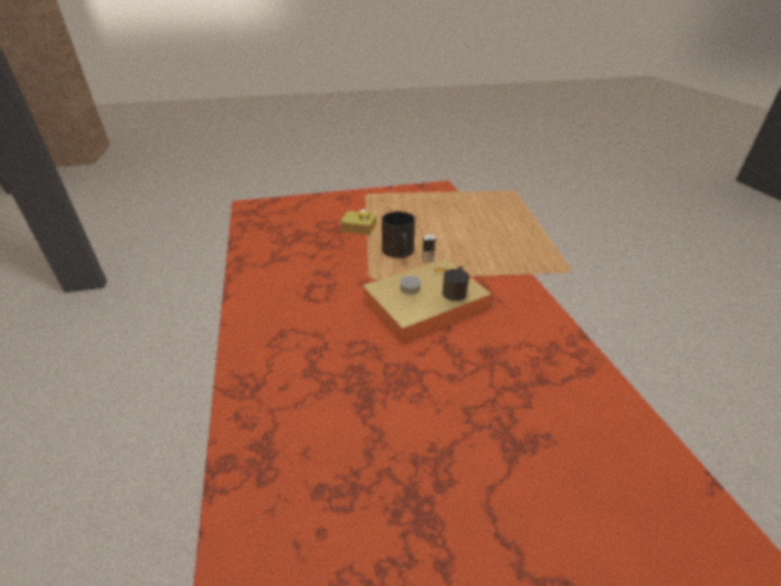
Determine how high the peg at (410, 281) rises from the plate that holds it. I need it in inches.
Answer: 0.6 inches
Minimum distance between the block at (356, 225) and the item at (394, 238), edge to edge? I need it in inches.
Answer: 2.1 inches
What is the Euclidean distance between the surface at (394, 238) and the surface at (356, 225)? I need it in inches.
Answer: 5.4 inches
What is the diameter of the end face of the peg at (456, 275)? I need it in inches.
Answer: 1.8 inches
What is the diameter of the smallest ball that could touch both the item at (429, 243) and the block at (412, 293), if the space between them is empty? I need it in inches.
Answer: 1.7 inches
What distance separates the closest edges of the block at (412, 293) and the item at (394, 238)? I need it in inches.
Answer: 2.4 inches
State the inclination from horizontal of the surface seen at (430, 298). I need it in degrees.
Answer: 0 deg
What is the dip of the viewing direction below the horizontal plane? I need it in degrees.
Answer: 36 deg
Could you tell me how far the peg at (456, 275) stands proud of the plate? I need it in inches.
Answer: 1.5 inches
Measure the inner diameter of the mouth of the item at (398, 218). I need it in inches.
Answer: 2.6 inches
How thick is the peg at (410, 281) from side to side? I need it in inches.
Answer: 1.4 inches
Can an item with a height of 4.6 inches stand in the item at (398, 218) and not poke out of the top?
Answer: no
